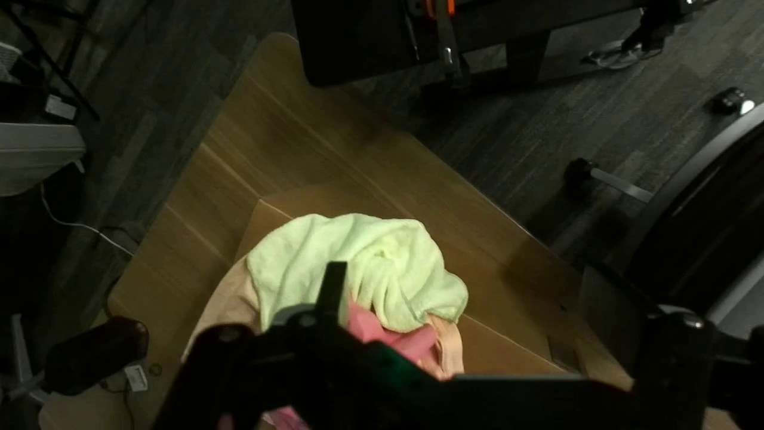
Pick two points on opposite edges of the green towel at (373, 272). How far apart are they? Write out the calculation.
Physical size ≈ 25.6 cm
Opposite edges: (250, 271), (452, 274)
Size in pixels = sqrt((452 - 250)^2 + (274 - 271)^2) = 202 px
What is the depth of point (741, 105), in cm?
120.6
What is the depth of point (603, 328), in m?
0.146
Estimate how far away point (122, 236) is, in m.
2.011
